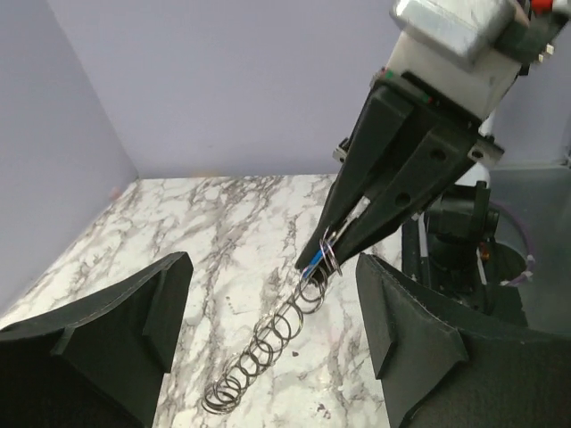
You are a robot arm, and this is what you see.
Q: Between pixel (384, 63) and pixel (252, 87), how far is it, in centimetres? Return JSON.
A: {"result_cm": 27.7}
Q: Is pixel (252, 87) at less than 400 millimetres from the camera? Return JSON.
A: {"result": false}
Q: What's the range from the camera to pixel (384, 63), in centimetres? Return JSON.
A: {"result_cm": 66.7}
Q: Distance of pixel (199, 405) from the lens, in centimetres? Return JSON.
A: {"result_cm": 44.5}
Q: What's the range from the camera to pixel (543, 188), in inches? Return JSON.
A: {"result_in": 25.2}
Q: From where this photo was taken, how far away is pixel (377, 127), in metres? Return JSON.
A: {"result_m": 0.187}
